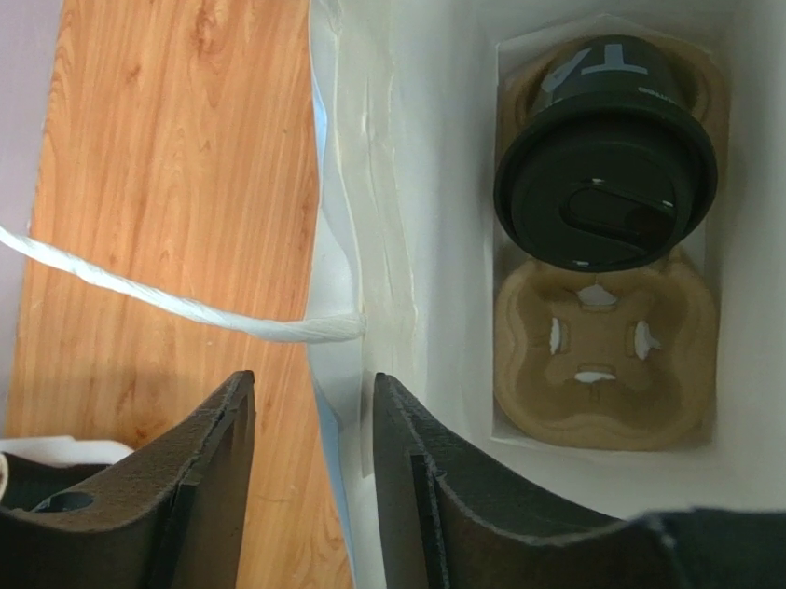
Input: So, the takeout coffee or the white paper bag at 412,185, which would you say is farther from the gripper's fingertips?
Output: the takeout coffee
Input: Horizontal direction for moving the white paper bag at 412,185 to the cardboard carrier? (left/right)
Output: right
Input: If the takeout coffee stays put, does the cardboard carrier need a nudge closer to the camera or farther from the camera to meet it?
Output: closer
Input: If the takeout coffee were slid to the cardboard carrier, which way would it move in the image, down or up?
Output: down
